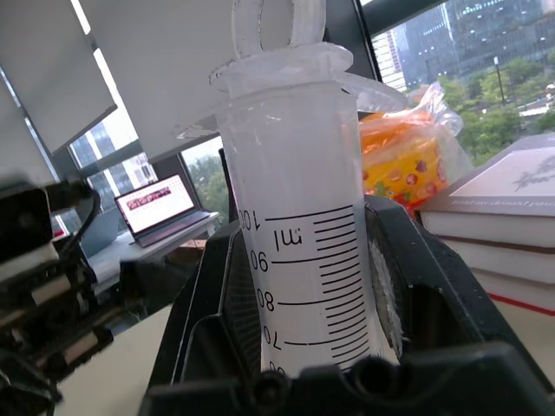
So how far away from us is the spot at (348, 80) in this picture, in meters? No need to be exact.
0.08 m.

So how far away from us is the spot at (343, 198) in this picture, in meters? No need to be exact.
0.08 m.

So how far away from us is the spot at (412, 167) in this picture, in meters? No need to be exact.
0.42 m.

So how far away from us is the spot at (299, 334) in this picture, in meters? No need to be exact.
0.08 m.

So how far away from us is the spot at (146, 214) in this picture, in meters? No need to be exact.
1.29 m.

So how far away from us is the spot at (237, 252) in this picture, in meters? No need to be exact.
0.08 m.

